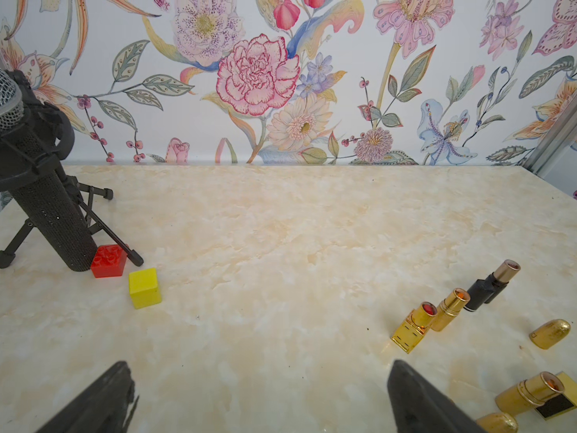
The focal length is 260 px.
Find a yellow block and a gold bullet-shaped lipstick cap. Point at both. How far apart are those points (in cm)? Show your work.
Yellow block: pixel (143, 280), depth ≈ 30.0 cm
Gold bullet-shaped lipstick cap: pixel (554, 330), depth ≈ 30.0 cm
Gap in the image plane ≈ 47.3 cm
Depth gap = 30.0 − 30.0 = 0.0 cm
Distance = √(gap in the image plane² + depth gap²) = √(47.3² + 0.0²) = 47.3 cm
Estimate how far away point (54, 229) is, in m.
0.271
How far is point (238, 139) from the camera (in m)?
0.576
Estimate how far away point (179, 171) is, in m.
0.527
